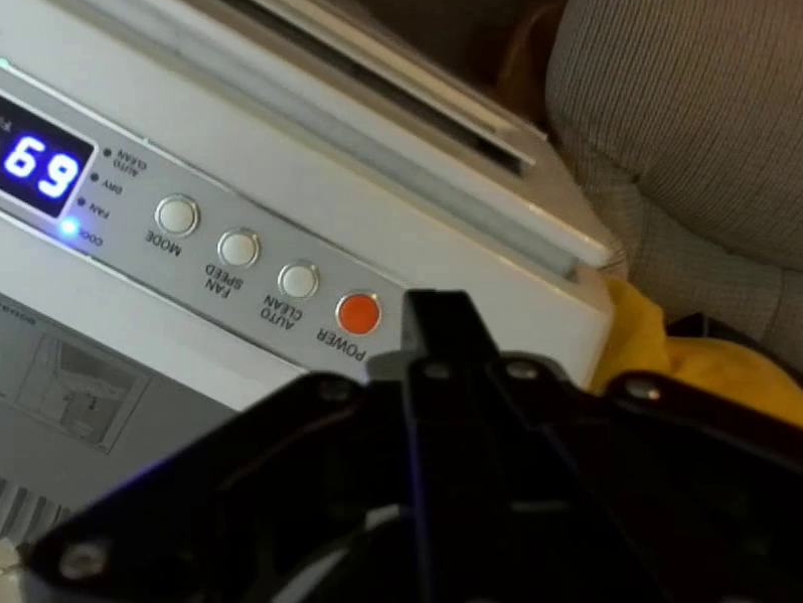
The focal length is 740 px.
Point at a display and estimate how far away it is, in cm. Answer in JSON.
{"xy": [24, 156], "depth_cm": 26.4}
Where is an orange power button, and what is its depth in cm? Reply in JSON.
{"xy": [359, 307], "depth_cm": 28.1}
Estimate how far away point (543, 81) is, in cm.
66.9
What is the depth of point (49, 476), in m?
0.354
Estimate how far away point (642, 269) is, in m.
0.676
